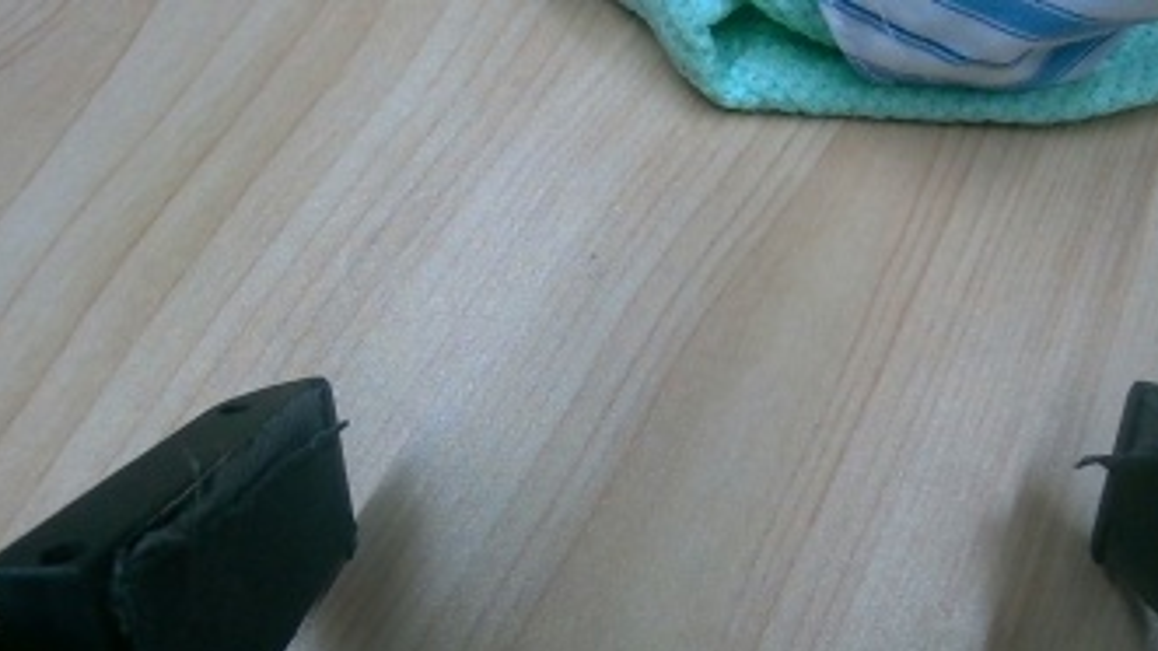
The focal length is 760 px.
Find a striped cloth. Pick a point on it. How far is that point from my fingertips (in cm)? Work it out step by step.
Where the fingertips would meet: at (732, 434), depth ≈ 11.2 cm
Striped cloth: at (1012, 43), depth ≈ 10.4 cm
Ahead = object depth - fingertip depth = 10.4 - 11.2 = -0.8 cm
Right of the fingertips ≈ 3.8 cm
Down from the fingertips ≈ -5.4 cm
Distance = √(ahead² + right² + down²) = √((-0.8)² + 3.8² + (-5.4)²) = 6.7 cm
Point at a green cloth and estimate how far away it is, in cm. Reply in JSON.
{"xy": [750, 47], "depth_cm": 12.2}
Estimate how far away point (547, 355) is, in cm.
10.6
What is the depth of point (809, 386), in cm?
10.5
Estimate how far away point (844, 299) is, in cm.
11.0
